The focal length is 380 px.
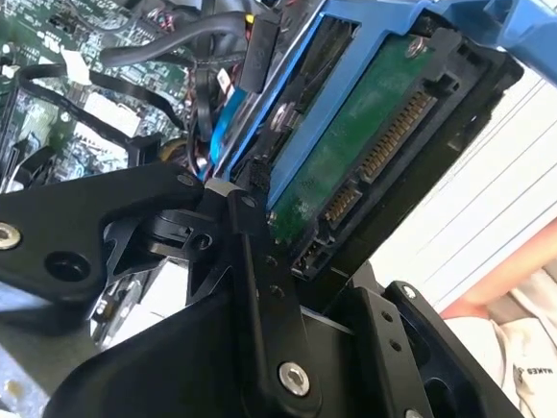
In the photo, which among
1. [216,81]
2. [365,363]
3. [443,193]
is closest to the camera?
[365,363]

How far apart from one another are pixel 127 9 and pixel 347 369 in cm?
31.1

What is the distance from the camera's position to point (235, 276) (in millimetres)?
86

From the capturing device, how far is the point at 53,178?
1.158ft

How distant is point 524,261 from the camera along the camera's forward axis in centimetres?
56.1

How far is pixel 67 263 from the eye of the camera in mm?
67

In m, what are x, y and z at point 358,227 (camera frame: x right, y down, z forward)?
(0.021, 0.005, 0.101)

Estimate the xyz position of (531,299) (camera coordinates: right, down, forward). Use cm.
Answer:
(41.8, 14.9, 63.1)

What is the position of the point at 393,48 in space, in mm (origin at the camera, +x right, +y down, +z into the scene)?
(32, -44, 105)

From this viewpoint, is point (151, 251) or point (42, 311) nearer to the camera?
point (42, 311)

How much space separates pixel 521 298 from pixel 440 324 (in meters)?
0.644

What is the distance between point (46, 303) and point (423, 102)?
87 mm

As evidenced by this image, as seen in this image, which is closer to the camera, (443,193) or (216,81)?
(216,81)

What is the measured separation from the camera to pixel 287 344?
0.070 m

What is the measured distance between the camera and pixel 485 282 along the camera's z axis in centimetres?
57.9

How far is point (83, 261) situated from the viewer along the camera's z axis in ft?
0.223

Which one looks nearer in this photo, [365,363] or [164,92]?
[365,363]

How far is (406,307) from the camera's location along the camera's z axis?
0.111 m

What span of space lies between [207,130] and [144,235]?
0.150 metres

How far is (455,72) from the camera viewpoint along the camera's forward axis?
0.084m

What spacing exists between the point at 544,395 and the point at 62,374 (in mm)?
691

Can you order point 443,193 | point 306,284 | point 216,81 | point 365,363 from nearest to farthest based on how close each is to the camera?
1. point 365,363
2. point 306,284
3. point 216,81
4. point 443,193

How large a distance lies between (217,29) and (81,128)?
25.2 centimetres
